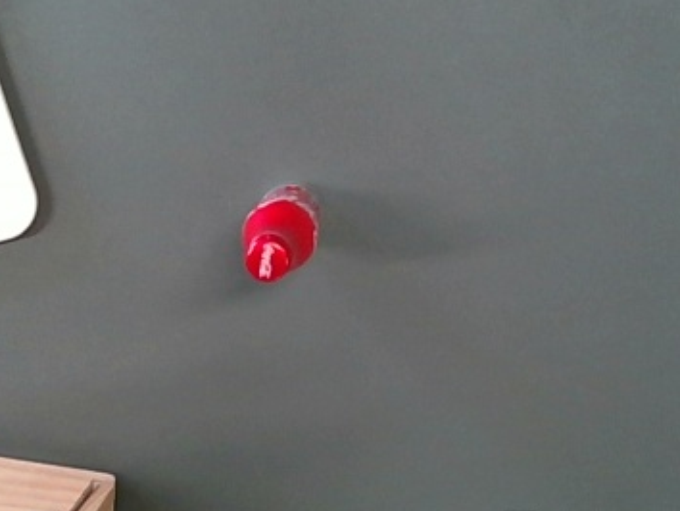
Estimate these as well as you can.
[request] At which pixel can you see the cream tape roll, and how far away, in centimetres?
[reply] There isn't a cream tape roll in this view.
[request] depth from camera for the spot at (141, 171)
In centimetres, please. A rough figure will do.
[reply] It's about 61 cm away.
[request] Give a pixel on the bottle, and its distance along the optical axis in centimetres.
[reply] (279, 237), 47 cm
[request] Work out how far the spot at (625, 135) is from the camera's viewpoint. In centimetres, please. A rough figure will do.
[reply] Roughly 60 cm.
